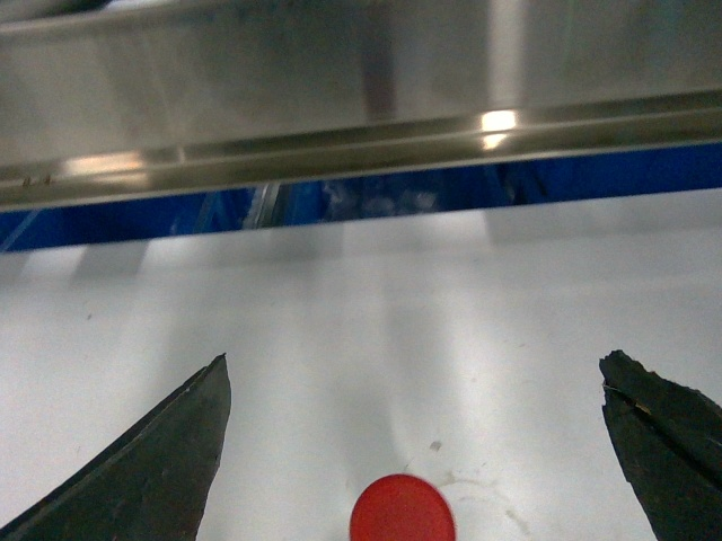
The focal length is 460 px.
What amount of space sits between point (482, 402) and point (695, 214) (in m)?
0.220

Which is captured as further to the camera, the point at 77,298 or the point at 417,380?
the point at 77,298

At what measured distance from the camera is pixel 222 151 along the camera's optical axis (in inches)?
10.09

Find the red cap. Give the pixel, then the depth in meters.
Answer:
(403, 511), 0.166 meters

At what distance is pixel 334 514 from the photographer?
233mm

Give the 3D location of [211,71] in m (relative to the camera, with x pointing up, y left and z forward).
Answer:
(0.102, 0.078, 0.217)

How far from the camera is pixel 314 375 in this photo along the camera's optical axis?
0.926 feet

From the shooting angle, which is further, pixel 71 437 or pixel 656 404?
pixel 71 437

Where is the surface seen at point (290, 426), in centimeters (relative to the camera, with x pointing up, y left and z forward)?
(-8.5, 4.8, 26.4)

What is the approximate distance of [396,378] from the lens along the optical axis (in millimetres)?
276

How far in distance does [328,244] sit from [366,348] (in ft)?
0.318

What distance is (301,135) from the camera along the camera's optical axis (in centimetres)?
24.8

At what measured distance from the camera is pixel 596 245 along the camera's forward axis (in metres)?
0.321

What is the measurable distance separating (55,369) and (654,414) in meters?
0.350

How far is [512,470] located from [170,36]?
0.273 metres

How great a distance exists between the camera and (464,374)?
27.3 cm

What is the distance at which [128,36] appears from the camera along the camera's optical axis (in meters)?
0.207

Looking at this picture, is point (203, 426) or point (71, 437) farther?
point (71, 437)
